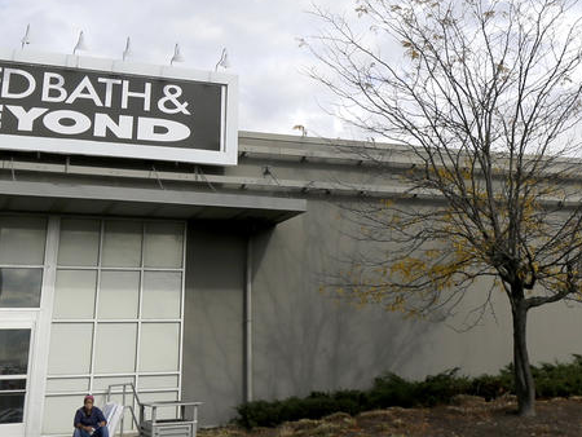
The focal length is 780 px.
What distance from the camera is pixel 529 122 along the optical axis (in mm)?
15023

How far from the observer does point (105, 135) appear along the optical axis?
17.6 meters

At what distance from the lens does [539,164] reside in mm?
17005

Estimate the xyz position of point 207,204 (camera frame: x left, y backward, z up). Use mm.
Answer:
(1789, -16569, 305)

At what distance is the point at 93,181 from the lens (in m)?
17.5

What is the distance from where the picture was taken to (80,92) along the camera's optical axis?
1767cm

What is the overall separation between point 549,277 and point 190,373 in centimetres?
796

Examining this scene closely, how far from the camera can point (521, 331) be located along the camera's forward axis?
14.8 metres

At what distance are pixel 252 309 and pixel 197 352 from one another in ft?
5.19

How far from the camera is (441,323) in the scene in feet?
63.4

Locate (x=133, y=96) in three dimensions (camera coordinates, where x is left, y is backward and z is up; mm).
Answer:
(3717, -18051, 2887)

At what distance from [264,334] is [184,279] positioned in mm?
2220

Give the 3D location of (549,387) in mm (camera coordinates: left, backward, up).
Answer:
(-5356, -16973, -3475)

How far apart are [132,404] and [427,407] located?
6237mm

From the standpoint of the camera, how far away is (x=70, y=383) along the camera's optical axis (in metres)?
16.9

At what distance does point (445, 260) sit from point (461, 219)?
8.34 feet

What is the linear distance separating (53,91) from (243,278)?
243 inches

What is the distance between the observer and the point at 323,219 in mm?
18974
